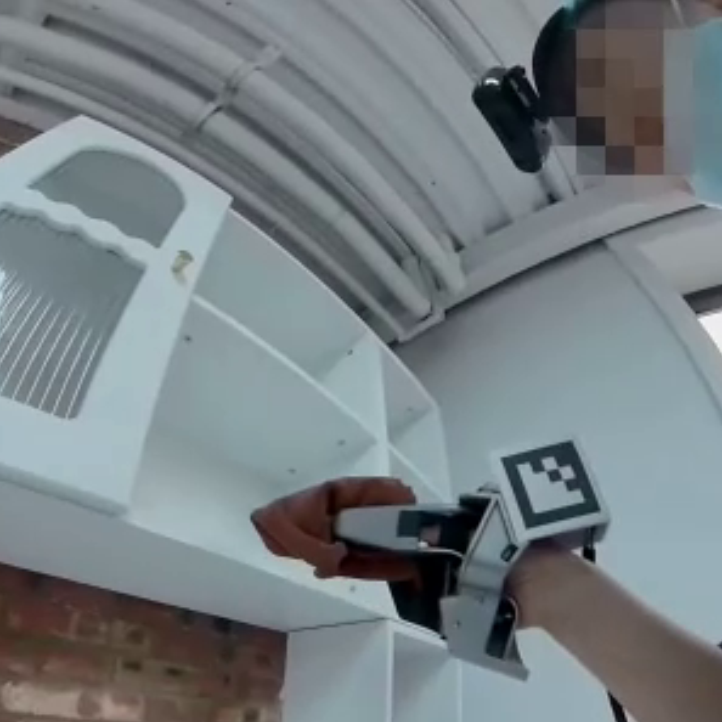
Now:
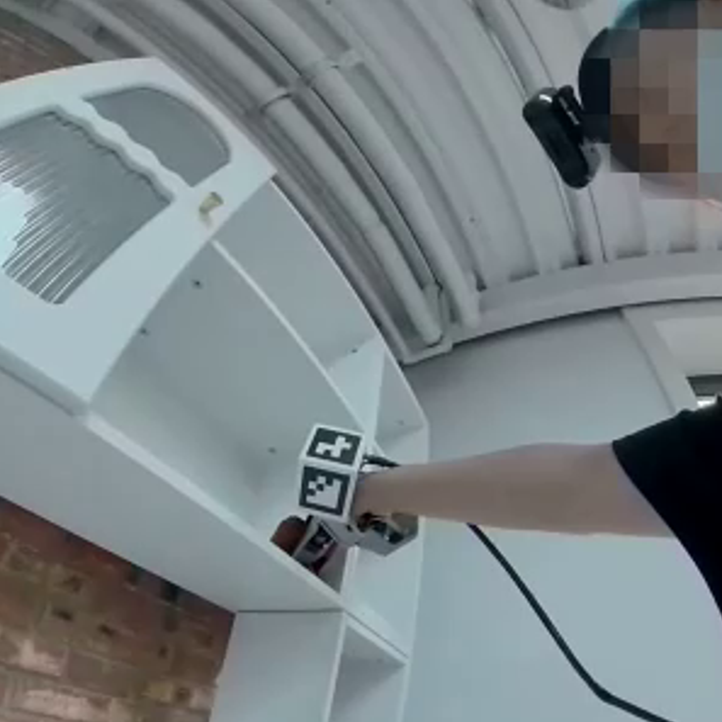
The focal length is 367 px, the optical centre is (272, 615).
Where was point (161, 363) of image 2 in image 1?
[169, 416]
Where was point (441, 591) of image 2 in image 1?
hidden
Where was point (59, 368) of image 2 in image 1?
[92, 480]
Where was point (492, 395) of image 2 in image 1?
[493, 355]
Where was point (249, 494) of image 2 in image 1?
hidden
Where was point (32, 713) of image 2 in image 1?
out of view
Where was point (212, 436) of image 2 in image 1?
[232, 471]
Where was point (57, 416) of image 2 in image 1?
[99, 519]
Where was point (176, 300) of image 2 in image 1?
[170, 358]
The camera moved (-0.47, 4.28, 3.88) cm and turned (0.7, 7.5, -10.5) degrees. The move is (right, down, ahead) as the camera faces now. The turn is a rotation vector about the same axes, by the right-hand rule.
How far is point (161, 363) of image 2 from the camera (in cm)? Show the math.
Match in image 1: (169, 416)
Lens distortion: too large to triangulate
Depth by eye: about 52.8 cm
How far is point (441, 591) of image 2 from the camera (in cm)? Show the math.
Match in image 1: hidden, so can't triangulate
Depth by eye: about 109.3 cm
